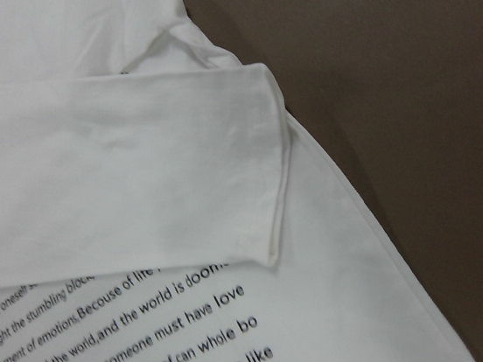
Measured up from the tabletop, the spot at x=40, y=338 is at 0.0 in.
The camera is 9.8 in above the tabletop.
